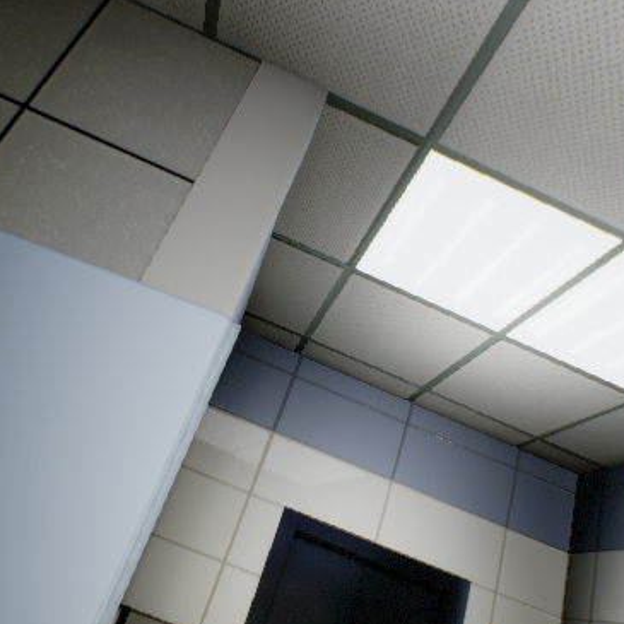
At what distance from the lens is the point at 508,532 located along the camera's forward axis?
4.20 meters

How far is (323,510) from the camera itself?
3882 mm

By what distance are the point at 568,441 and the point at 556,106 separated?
2888 millimetres

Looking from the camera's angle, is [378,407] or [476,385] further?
[378,407]

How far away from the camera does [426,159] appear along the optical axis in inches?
99.3

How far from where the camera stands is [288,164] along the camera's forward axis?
85.0 inches

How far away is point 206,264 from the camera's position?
187 centimetres

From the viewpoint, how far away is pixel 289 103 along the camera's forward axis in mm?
2308

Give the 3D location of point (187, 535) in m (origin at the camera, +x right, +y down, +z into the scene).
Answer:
(-0.85, 1.54, 3.55)

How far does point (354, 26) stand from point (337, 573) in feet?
11.1

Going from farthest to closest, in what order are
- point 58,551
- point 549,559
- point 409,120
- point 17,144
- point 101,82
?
point 549,559
point 409,120
point 101,82
point 17,144
point 58,551

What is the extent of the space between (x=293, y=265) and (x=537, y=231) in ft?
4.65

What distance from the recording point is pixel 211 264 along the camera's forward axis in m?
1.87

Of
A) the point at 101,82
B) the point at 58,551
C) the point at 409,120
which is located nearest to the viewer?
the point at 58,551

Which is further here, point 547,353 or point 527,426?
point 527,426

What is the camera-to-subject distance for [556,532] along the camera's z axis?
14.1 ft

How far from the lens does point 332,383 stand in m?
4.37

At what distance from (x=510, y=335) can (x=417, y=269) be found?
2.46 ft

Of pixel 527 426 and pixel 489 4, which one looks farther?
pixel 527 426

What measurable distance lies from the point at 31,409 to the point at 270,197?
1.12 m

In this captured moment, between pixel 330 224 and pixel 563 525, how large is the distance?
10.5 feet

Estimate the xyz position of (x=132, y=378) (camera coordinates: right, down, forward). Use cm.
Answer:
(-49, 19, 146)

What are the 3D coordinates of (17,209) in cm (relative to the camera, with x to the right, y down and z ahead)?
(-97, -33, 180)
